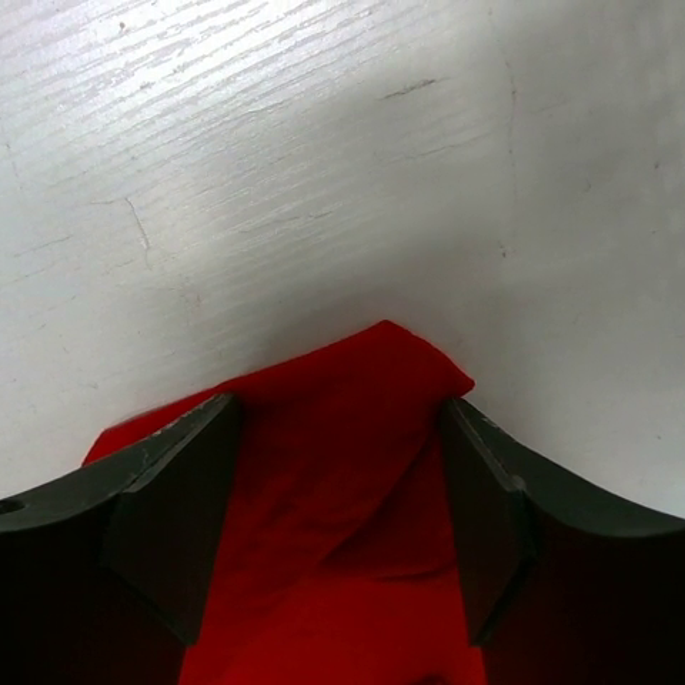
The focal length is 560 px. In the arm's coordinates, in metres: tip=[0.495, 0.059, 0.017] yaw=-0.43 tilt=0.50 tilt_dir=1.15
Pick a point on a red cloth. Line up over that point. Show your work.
Red cloth: pixel (336, 584)
Spot straight below the gripper: (339, 411)
Offset right in the image ≈ -0.002 m
Offset up in the image ≈ -0.061 m
Image right, in the arm's axes = (cos(yaw), sin(yaw)) = (cos(-0.43), sin(-0.43)) = (0.909, -0.417)
Image up, in the arm's axes = (-sin(yaw), cos(yaw)) = (0.417, 0.909)
Move = offset right * image right + offset up * image up = -0.002 * (0.909, -0.417) + (-0.061) * (0.417, 0.909) = (-0.027, -0.055) m
New position = tip + move = (0.495, 0.059) + (-0.027, -0.055) = (0.468, 0.004) m
Distance to move = sqrt((-0.027)^2 + (-0.055)^2) = 0.061 m
Already lined up (within 0.02 m)? 0.061 >= 0.02, so no
